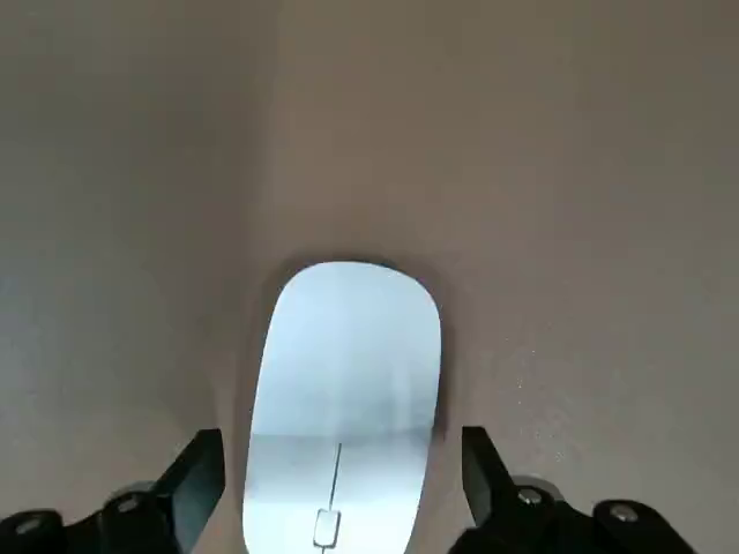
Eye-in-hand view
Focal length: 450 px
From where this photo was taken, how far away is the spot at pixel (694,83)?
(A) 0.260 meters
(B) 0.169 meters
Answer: B
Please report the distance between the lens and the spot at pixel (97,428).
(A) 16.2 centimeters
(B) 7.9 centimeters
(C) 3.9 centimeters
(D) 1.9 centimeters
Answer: A
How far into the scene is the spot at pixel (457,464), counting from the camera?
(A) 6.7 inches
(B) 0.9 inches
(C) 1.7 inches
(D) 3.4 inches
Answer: A
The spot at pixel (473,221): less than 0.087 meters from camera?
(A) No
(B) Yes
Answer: A
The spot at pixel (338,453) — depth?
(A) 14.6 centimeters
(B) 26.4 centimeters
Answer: A
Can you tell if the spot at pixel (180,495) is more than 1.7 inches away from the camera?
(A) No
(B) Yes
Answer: B
